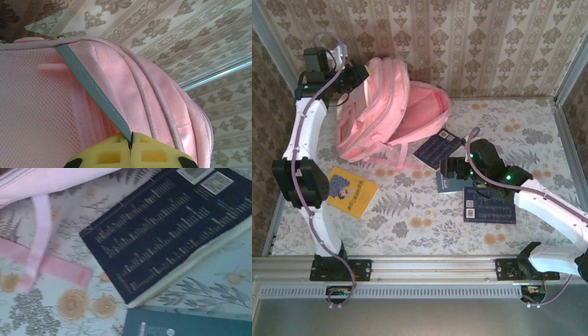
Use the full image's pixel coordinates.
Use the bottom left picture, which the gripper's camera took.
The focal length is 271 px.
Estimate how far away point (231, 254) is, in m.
0.280
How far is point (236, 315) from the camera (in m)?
0.258
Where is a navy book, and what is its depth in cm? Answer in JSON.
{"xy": [174, 221], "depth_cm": 30.6}
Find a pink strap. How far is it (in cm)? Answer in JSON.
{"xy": [40, 254], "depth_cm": 35.4}
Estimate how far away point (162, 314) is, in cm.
27.0
